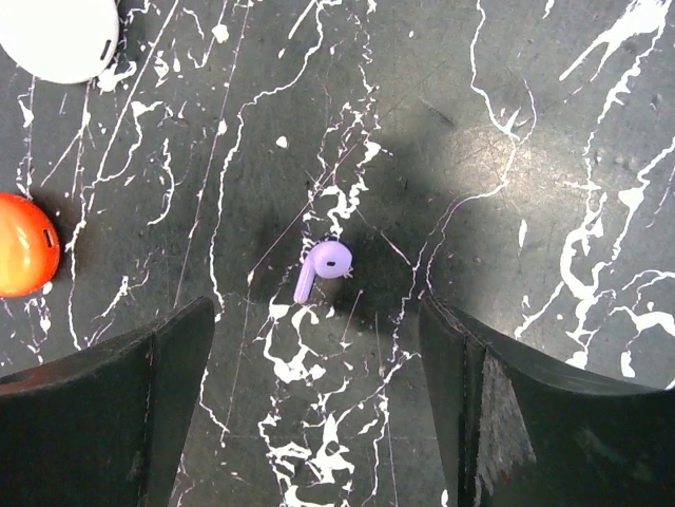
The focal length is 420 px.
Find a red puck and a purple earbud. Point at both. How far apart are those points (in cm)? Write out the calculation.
Red puck: at (21, 243), depth ≈ 18.5 cm
Purple earbud: at (322, 264), depth ≈ 16.7 cm
Gap in the image plane ≈ 13.6 cm
Depth gap = 18.5 - 16.7 = 1.8 cm
Distance = √(gap in the image plane² + depth gap²) = √(13.6² + 1.8²) = 13.7 cm
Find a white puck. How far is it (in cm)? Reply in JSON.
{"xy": [58, 32], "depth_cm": 15.9}
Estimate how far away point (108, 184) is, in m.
0.190
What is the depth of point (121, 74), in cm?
17.6
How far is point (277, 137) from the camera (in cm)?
17.0
